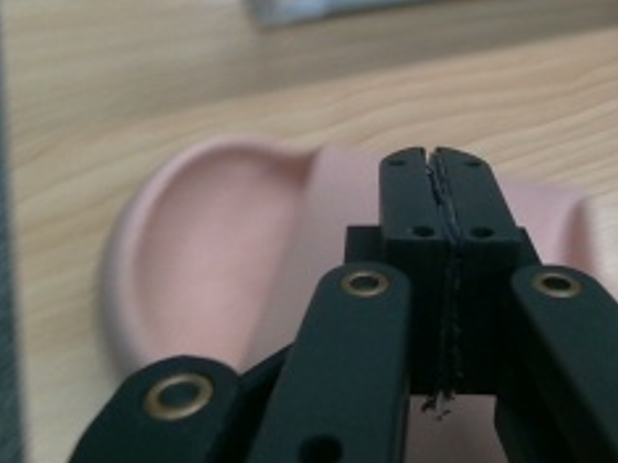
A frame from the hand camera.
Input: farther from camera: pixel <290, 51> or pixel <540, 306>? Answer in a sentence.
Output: Pixel <290, 51> sits farther back.
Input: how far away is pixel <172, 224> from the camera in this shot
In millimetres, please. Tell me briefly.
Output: About 189 mm.
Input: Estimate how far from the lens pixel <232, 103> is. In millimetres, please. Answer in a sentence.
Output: The depth is 256 mm.
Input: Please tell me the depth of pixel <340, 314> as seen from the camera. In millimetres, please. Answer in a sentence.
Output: The depth is 71 mm.
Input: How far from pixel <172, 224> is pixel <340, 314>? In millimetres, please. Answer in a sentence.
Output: That's roughly 127 mm.
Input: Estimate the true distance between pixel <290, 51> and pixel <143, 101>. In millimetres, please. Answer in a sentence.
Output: I'd say 72 mm.
